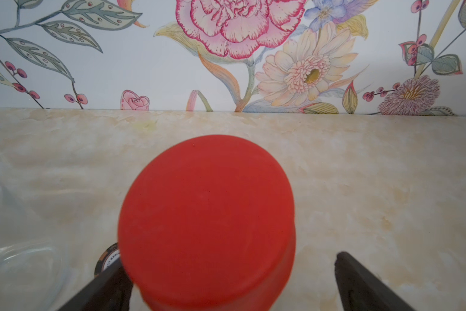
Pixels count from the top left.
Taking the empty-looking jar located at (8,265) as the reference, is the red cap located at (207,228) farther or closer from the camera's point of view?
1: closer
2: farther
1

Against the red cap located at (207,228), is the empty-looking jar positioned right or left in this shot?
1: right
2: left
2

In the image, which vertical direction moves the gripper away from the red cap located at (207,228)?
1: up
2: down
2

